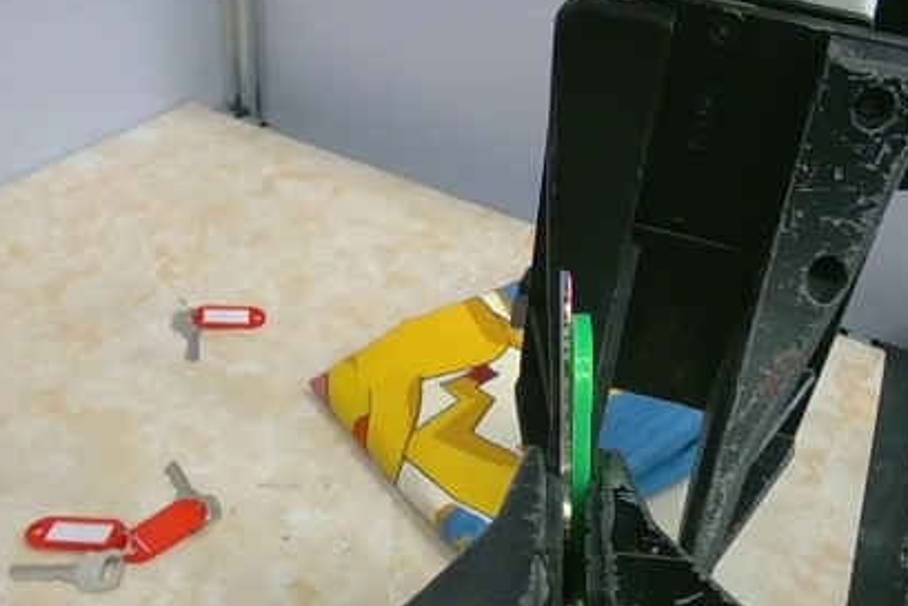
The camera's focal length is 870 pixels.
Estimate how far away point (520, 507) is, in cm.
11.6
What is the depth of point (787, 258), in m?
0.163
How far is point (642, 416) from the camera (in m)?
0.562
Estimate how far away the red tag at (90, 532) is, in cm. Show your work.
True size ≈ 5.0 cm
Edge pixels: (25, 532), (127, 532)
Size in pixels = 127 − 25 = 102 px
Depth = focal length × true size ÷ size in pixels = 870 × 5.0 ÷ 102 = 42.6 cm
